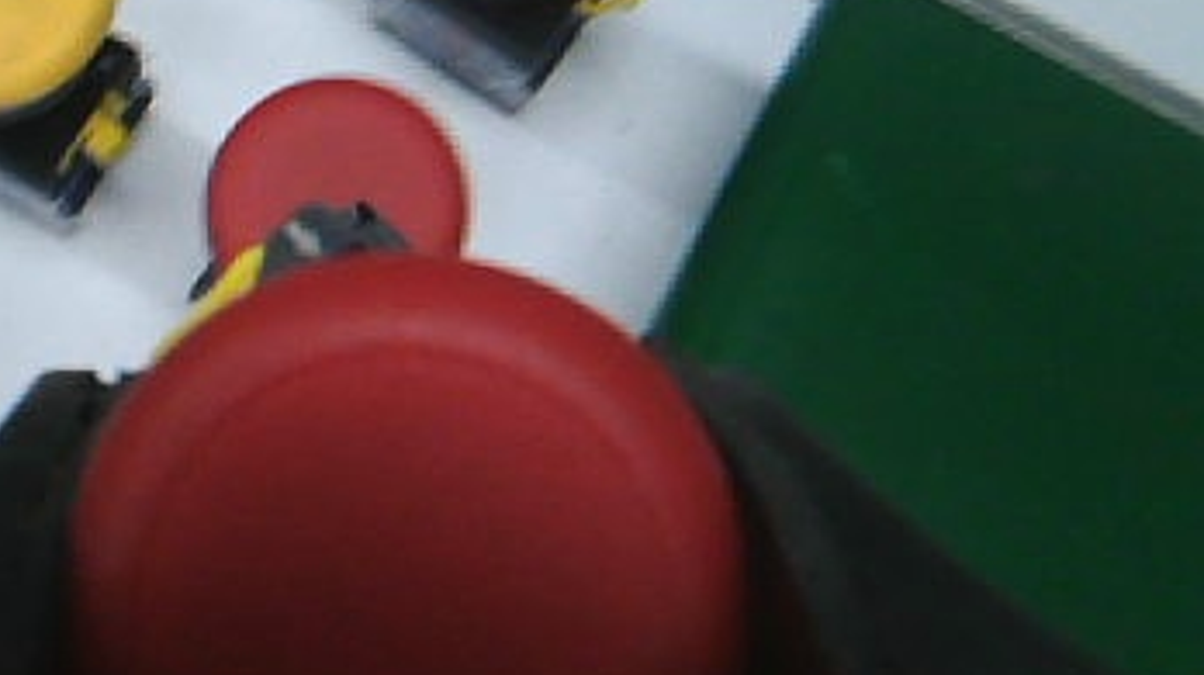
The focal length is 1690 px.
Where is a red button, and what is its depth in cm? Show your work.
Pixel: (413, 552)
Opposite edges: (74, 619), (745, 619)
Size in pixels = 745 − 74 = 671 px
Physical size ≈ 3.8 cm
Distance = focal length × physical size / size in pixels = 1690 × 3.8 / 671 = 9.6 cm
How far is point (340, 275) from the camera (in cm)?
10.3
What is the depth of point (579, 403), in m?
0.10
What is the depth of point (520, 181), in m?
0.32
